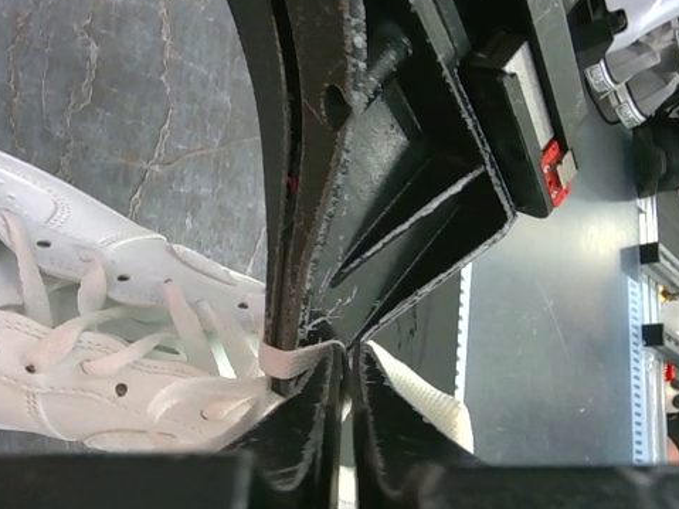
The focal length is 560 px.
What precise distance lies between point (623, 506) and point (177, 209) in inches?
10.95

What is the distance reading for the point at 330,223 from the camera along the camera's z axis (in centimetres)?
13.6

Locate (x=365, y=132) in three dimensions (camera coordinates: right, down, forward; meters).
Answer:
(0.006, -0.029, 0.135)

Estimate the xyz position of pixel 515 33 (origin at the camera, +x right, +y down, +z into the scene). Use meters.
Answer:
(0.039, -0.049, 0.126)

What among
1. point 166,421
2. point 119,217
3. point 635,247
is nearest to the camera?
point 166,421

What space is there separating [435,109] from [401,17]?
0.085 ft

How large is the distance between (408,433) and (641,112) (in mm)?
730

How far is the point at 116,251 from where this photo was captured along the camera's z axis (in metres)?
0.189

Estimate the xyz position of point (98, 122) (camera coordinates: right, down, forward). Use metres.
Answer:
(-0.114, -0.062, 0.268)

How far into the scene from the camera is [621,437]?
60.3 cm

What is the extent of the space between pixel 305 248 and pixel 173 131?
18.7 centimetres

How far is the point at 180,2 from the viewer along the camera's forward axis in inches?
12.32

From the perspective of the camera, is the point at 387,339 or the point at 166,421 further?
the point at 387,339

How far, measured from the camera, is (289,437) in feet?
0.278

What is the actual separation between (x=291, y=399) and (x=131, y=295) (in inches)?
3.62

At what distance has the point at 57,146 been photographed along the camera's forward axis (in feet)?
0.831

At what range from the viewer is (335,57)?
0.116 m

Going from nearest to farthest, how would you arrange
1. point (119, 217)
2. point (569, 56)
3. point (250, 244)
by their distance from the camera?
point (569, 56)
point (119, 217)
point (250, 244)

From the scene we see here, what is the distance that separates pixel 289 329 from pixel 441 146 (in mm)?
62

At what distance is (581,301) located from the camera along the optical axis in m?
0.593

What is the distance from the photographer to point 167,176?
0.288 metres

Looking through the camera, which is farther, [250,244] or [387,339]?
[387,339]

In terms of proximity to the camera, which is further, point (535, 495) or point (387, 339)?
point (387, 339)
